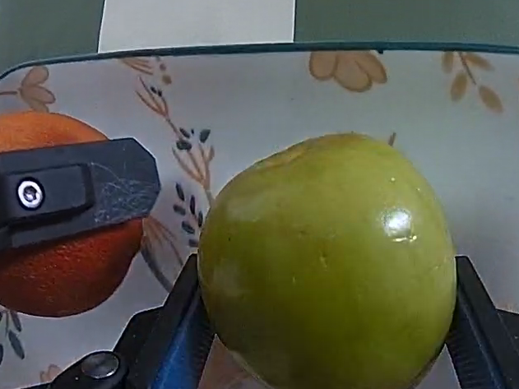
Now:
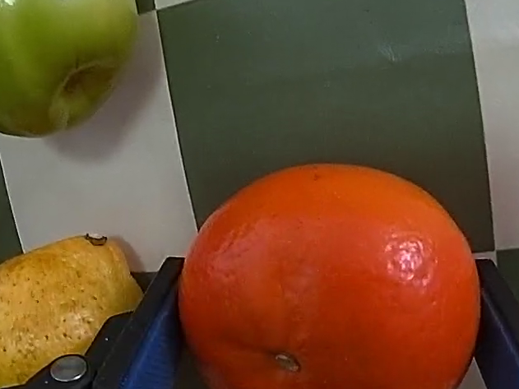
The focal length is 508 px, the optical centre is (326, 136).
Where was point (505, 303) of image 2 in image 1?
on the gripper
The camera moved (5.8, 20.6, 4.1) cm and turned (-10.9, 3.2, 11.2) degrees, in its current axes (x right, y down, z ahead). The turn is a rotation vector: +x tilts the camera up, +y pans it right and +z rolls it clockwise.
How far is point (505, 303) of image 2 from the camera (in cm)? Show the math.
In image 1: it moves with the camera, so can't triangulate
Depth by eye ≈ 9.1 cm
